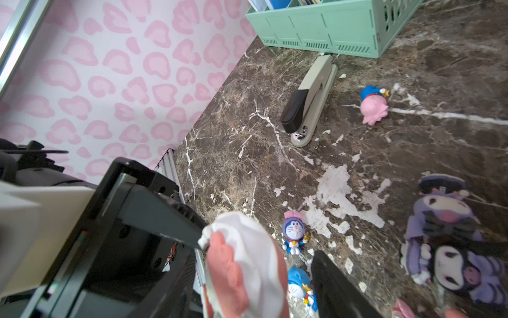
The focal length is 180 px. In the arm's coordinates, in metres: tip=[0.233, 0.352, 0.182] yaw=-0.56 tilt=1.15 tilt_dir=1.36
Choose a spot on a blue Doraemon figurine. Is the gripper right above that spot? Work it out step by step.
Blue Doraemon figurine: at (300, 286)
Spot straight below the gripper: (253, 261)
Offset right in the picture: about -0.039 m (measured in the arm's xy plane; from this camera angle, the point appears right of the landing spot)
Offset up in the picture: about -0.013 m
Picture right, in the arm's axes = (cos(yaw), sin(yaw)) = (cos(-0.56), sin(-0.56)) = (0.847, -0.531)
Picture up, in the arm's axes = (-sin(yaw), cos(yaw)) = (0.531, 0.847)
Move = offset right * picture right + offset up * picture up = -0.039 * (0.847, -0.531) + (-0.013) * (0.531, 0.847) = (-0.040, 0.010) m
New position = tip + move = (0.233, 0.352) + (-0.040, 0.010) = (0.193, 0.362) m
Distance to move = sqrt((-0.040)^2 + 0.010^2) = 0.041 m
Lined up (within 0.02 m)? 0.041 >= 0.02, so no
